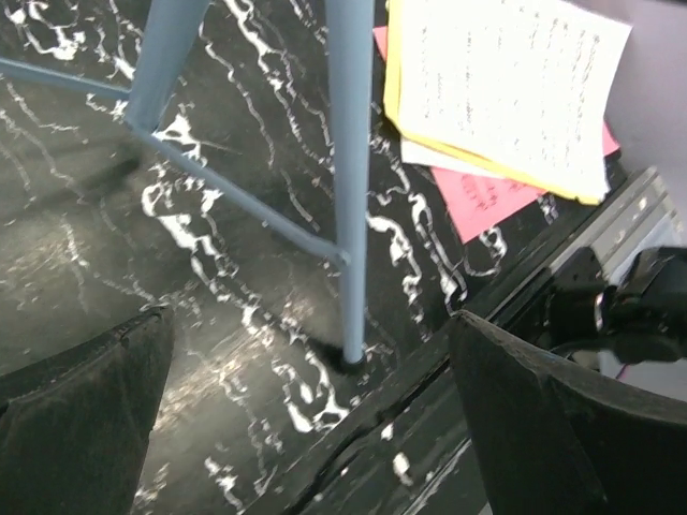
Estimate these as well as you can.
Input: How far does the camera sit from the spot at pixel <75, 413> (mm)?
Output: Approx. 86 mm
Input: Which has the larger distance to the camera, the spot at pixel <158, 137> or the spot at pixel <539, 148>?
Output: The spot at pixel <539, 148>
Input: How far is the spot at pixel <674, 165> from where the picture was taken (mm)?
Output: Approx. 602 mm
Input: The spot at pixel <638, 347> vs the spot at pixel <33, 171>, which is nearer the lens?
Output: The spot at pixel <33, 171>
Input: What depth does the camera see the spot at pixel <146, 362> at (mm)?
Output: Approx. 123 mm
